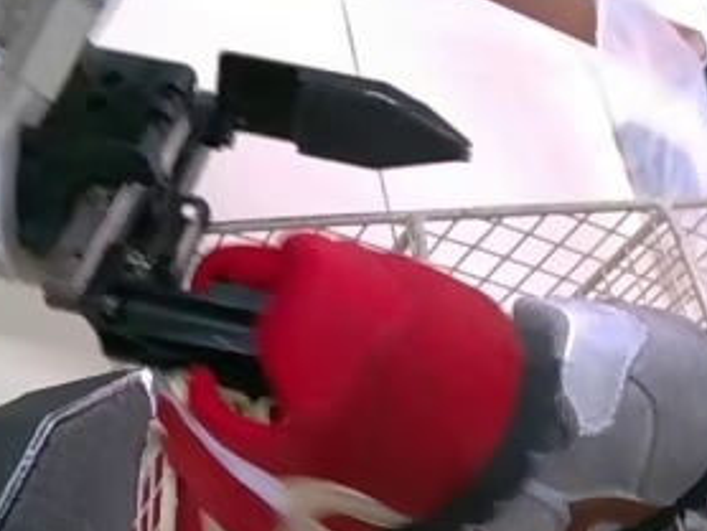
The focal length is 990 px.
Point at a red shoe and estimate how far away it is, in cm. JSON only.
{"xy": [408, 407], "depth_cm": 19.9}
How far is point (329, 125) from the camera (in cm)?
28.0
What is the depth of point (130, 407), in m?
0.100
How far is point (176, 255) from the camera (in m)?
0.248
